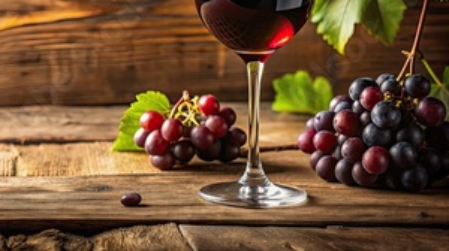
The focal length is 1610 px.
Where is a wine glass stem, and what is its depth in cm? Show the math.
Location: (255, 129)
Edge pixels: (253, 186), (255, 62)
Span in pixels = √((255 − 253)² + (186 − 62)²) = 124 px
Physical span ≈ 8.7 cm
Depth = focal length × physical span / span in pixels = 1610 × 8.7 / 124 = 113.0 cm
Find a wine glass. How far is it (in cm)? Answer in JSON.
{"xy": [255, 12], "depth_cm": 107.9}
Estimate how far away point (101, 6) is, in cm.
142.5
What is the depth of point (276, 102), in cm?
140.2
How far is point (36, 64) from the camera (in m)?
1.433
